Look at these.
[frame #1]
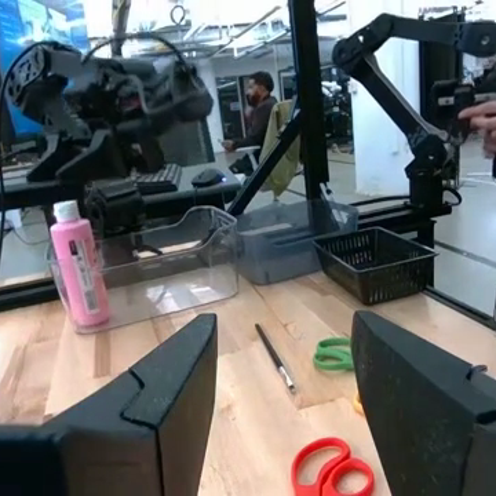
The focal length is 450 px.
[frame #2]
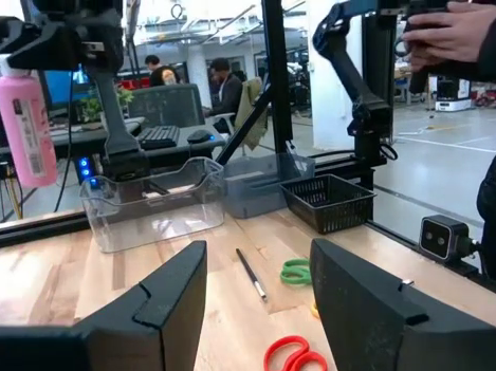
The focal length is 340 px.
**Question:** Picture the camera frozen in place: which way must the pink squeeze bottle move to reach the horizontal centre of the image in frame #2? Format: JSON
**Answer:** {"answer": "right"}

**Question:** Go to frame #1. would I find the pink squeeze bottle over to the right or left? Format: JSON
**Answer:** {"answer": "left"}

